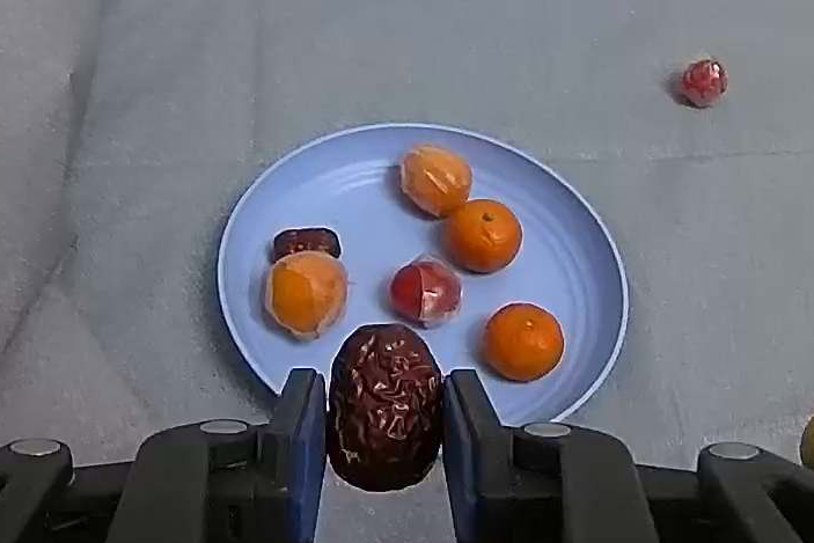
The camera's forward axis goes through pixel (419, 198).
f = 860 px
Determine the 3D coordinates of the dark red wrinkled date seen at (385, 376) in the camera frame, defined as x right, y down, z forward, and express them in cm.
(-0.1, 3.3, 14.3)
